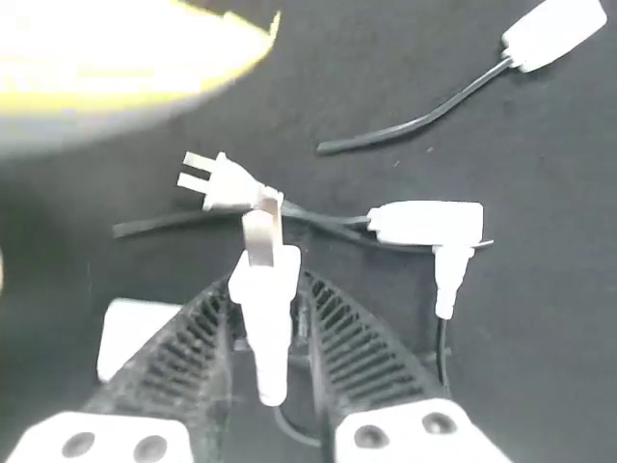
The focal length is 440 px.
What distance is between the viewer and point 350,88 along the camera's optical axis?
0.792 feet

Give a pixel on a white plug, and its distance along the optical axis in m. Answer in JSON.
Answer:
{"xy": [262, 333], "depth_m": 0.114}

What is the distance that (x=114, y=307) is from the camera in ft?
0.69

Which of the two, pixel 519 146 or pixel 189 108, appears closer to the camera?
pixel 189 108

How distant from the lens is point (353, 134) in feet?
0.79

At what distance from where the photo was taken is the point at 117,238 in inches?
8.49

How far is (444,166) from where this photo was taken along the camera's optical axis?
25.4 cm

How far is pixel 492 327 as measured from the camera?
259 millimetres

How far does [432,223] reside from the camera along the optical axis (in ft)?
0.73

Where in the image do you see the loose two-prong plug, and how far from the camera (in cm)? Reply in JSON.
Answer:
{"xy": [217, 184], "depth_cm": 21.4}

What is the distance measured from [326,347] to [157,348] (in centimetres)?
3.7

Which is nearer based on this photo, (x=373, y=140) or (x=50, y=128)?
(x=50, y=128)

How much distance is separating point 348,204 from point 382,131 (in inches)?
1.79

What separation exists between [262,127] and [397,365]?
16.6 centimetres

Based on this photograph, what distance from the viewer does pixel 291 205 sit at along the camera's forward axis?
0.765 feet

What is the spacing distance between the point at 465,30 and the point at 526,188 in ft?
0.33

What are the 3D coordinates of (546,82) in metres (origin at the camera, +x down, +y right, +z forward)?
(-0.087, 0.148, 0.268)

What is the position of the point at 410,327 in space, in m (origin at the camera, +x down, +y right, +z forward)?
(0.058, 0.061, 0.248)

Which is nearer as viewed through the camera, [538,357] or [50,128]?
[50,128]
